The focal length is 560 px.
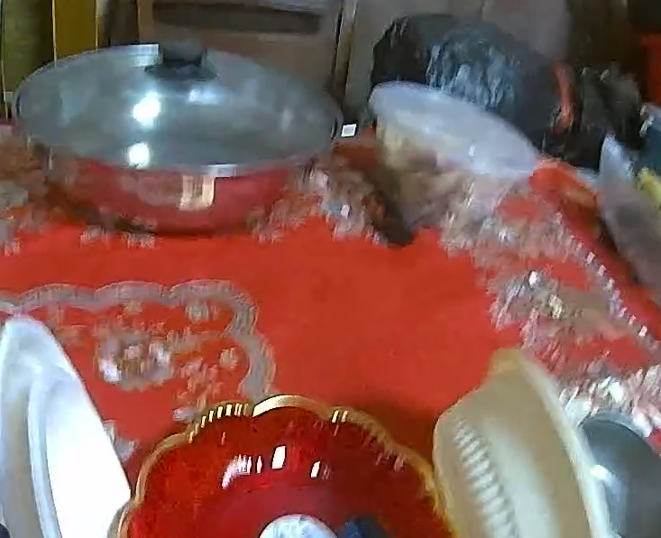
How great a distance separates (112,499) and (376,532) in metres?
0.16

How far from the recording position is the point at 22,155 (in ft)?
1.55

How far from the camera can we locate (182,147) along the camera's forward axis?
0.49m

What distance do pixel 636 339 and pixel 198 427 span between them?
0.45m

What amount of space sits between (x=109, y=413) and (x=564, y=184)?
68.9 centimetres

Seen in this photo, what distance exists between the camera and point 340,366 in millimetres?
357

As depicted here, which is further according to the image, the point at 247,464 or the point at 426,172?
the point at 426,172

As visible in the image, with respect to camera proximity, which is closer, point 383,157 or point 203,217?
point 203,217

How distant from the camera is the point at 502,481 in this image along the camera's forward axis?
196mm

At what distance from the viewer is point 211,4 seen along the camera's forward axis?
0.85 metres

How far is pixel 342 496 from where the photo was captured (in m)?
0.28

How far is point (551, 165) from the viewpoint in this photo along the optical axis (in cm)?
79.3

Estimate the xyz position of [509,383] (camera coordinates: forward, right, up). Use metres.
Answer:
(0.224, 0.078, -0.044)

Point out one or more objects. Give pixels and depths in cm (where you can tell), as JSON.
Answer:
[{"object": "white bowl", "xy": [31, 500]}, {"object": "red glass plate", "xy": [247, 509]}, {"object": "plastic food tub", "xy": [445, 139], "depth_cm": 48.2}, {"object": "cream ribbed bowl", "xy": [518, 500], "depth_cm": 18.9}, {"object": "lidded steel pot", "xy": [175, 139], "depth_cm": 49.5}]

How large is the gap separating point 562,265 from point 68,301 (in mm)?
472

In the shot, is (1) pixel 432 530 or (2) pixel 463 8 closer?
(1) pixel 432 530

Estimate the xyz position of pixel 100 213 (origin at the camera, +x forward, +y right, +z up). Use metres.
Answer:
(0.420, -0.181, 0.049)

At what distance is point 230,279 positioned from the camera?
395 millimetres
